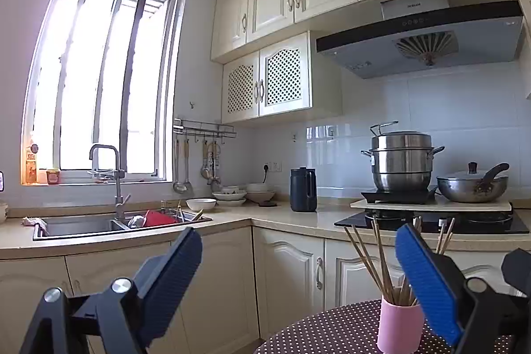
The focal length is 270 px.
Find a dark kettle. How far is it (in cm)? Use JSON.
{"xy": [303, 189], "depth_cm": 137.3}
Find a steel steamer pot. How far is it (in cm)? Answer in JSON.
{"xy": [402, 163], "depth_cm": 101.8}
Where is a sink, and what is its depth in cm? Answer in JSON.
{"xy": [87, 225], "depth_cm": 96.8}
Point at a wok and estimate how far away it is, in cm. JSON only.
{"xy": [473, 185], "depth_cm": 80.2}
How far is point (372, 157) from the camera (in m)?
1.113
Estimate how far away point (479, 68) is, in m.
1.095
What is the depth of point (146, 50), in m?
1.447
